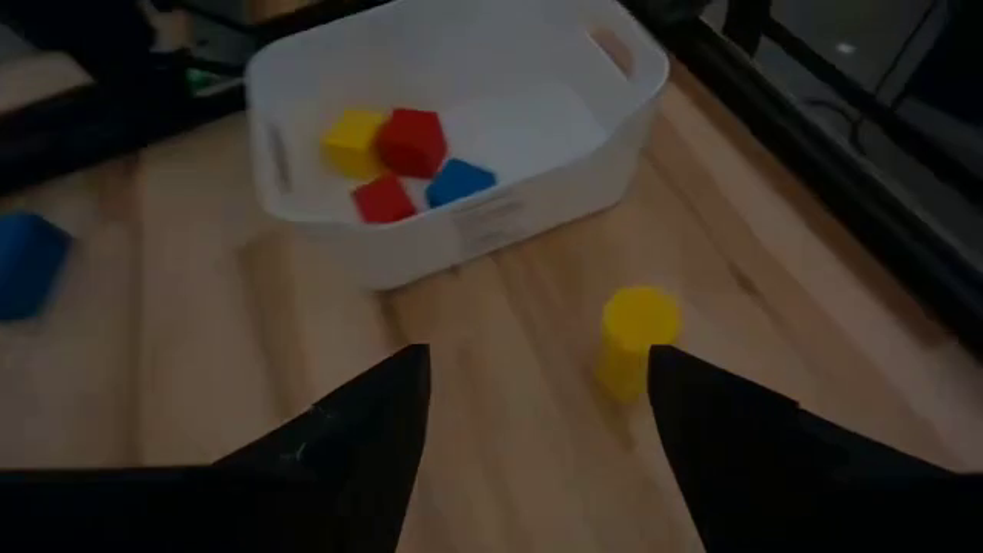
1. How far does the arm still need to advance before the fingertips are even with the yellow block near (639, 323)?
7.6 cm
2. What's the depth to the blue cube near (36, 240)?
31.0 cm
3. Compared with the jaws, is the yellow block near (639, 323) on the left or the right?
right
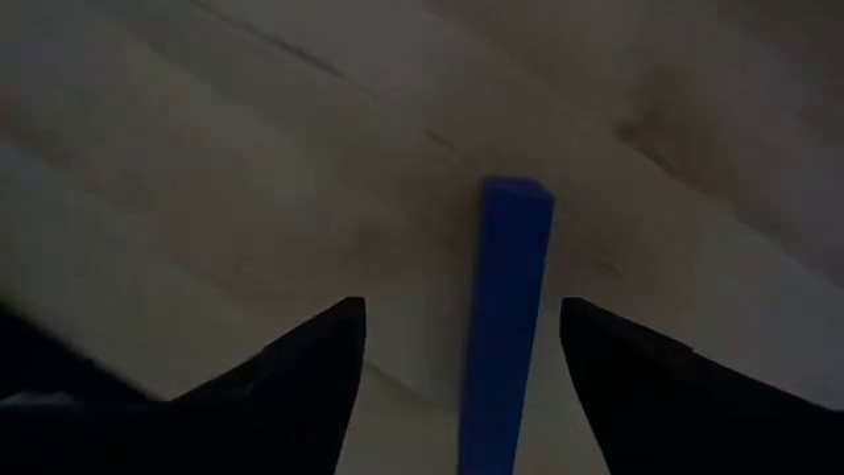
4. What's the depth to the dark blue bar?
10.2 cm
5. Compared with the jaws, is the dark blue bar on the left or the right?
right
